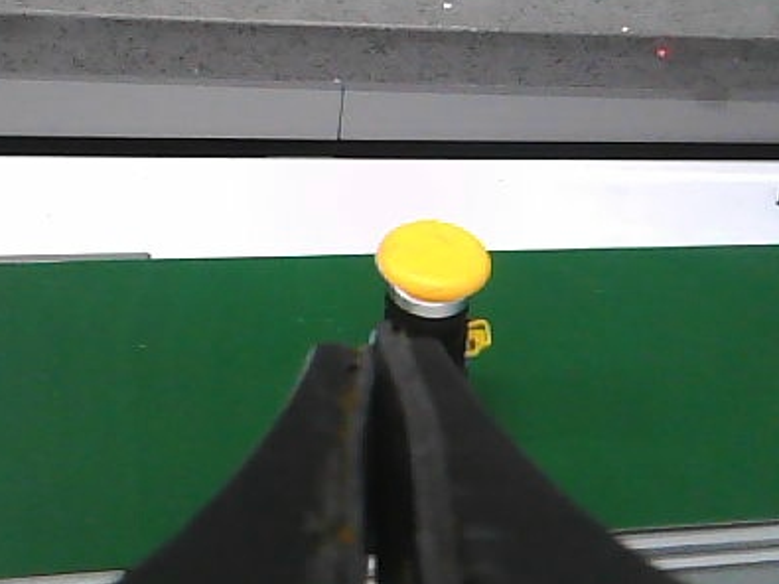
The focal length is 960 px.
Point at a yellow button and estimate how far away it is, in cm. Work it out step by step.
Position in the image: (432, 261)
Edges: (377, 261), (490, 261)
Size in the image = 490 - 377 = 113 px
Physical size: about 3.7 cm
Distance = focal length * physical size / size in the image = 960 * 3.7 / 113 = 31.4 cm
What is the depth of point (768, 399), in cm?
38.1
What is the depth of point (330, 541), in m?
0.072
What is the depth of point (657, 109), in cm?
64.2
